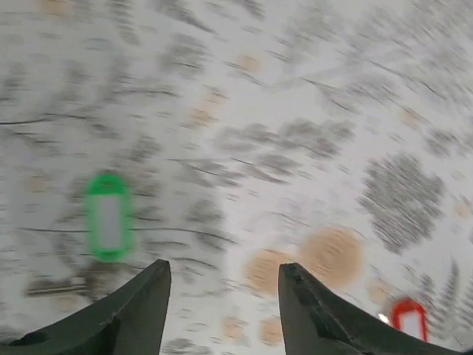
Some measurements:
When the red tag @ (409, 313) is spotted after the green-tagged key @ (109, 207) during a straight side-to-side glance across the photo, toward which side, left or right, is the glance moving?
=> Right
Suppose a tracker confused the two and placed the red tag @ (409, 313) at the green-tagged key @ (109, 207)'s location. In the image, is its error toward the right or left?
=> Left
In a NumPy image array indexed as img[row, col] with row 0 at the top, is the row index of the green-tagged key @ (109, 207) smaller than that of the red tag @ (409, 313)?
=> Yes
